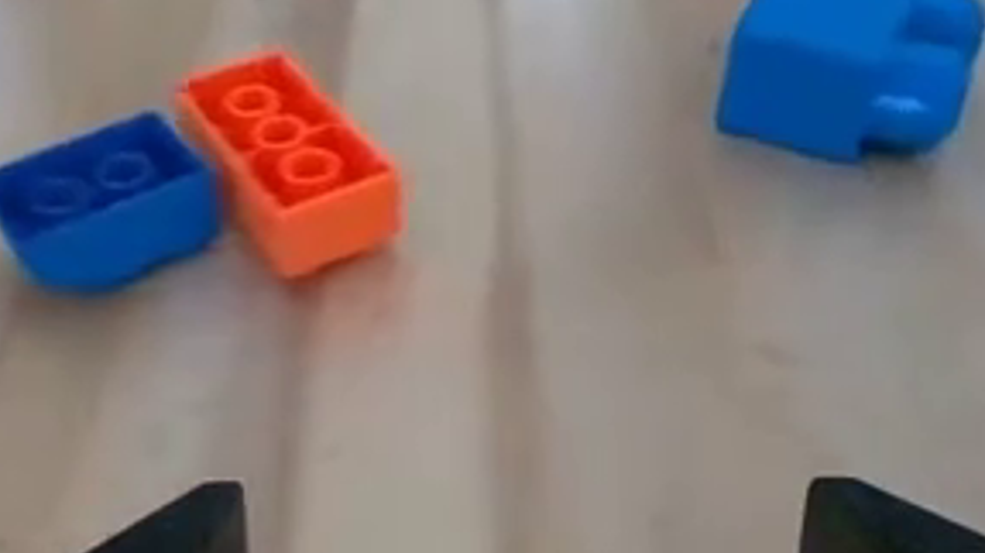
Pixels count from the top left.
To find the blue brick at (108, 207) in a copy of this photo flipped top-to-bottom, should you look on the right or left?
left

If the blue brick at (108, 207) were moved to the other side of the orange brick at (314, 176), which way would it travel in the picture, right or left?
right

